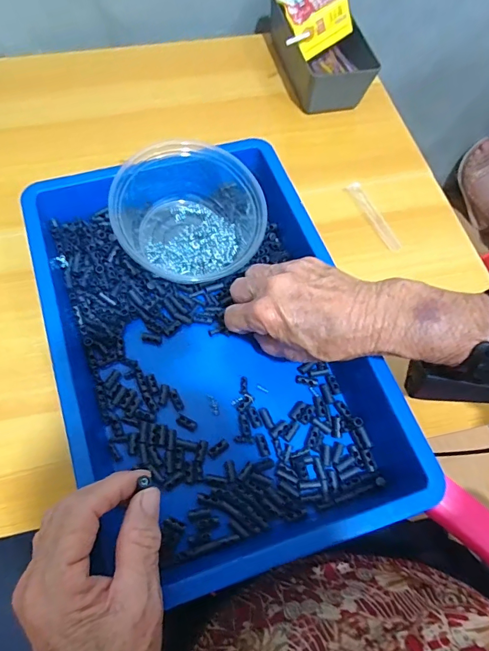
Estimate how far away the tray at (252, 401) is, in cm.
34.4
